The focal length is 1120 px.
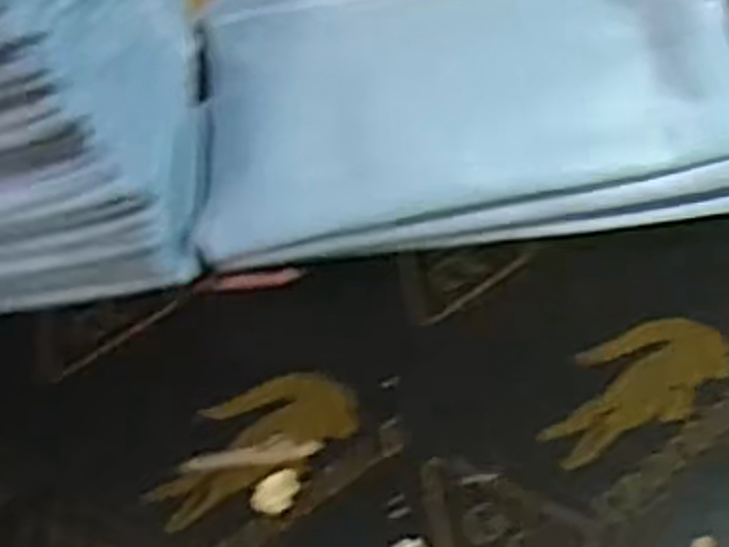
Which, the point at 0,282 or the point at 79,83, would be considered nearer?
the point at 79,83

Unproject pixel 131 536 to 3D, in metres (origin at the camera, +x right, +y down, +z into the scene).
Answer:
(-0.111, 0.125, 0.554)

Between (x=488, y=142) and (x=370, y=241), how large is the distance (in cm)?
8.6

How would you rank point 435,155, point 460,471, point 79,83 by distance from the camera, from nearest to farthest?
1. point 79,83
2. point 460,471
3. point 435,155

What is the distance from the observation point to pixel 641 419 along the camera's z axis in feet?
1.847

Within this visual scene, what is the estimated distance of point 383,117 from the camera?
616mm

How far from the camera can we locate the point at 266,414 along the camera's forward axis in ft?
1.897

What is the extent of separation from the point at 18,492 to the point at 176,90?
228 millimetres

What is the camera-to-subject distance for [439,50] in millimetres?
630

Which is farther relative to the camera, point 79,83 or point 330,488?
point 330,488

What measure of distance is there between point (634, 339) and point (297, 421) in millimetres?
180

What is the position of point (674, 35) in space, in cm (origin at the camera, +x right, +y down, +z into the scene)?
(17.3, -13.4, 61.3)

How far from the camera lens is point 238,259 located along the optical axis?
23.98 inches

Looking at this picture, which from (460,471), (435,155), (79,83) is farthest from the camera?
(435,155)

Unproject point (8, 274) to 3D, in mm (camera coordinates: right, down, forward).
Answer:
(-174, 0, 574)

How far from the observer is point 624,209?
2.008 ft

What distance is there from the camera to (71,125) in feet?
1.648

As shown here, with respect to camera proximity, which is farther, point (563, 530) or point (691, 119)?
point (691, 119)

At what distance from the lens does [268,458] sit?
0.568 metres

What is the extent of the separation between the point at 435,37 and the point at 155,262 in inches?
7.82

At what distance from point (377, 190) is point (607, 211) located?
0.418ft

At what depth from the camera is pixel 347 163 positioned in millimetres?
611

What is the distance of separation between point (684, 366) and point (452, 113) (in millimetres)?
186
